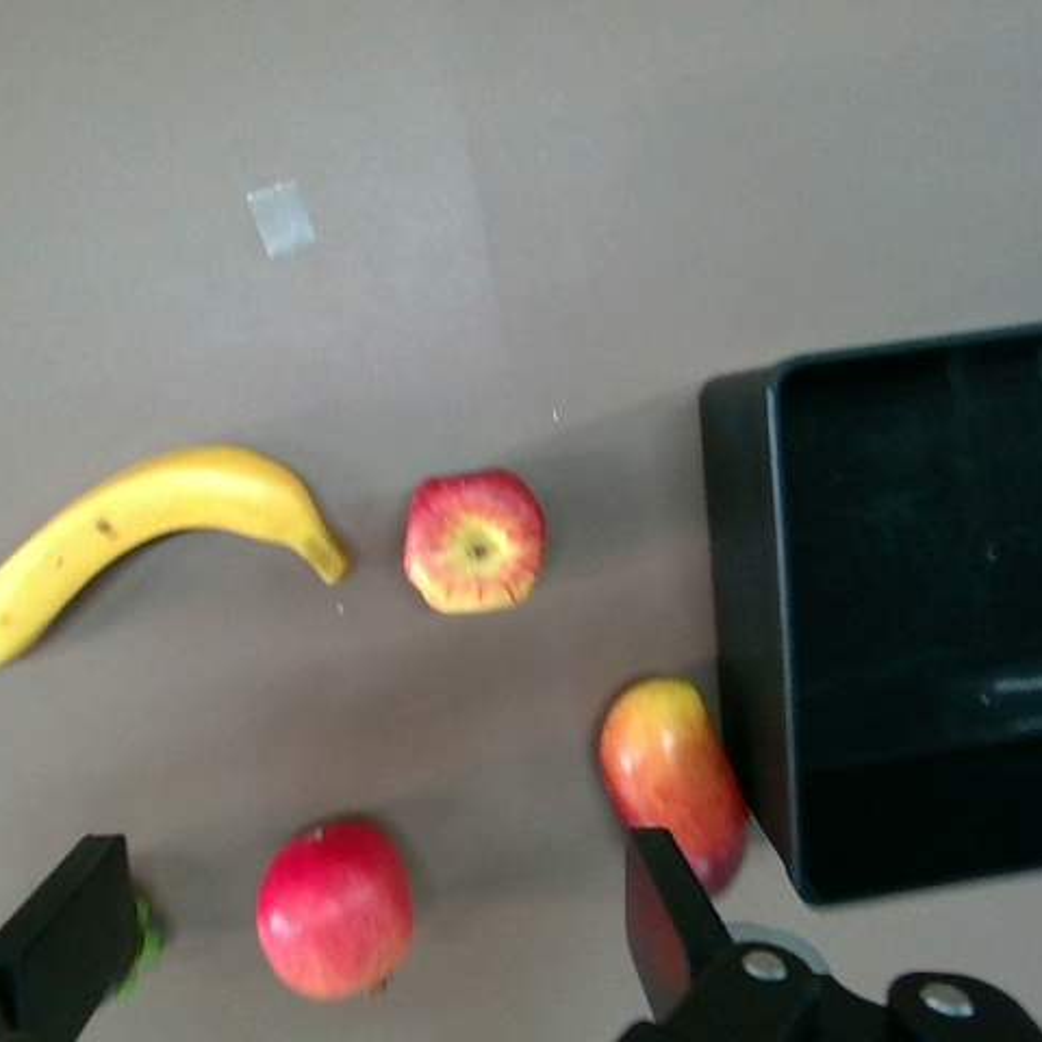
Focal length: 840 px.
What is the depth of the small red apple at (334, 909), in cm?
40.9
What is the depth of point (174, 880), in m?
0.451
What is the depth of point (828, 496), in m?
0.433
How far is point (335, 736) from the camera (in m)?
0.441
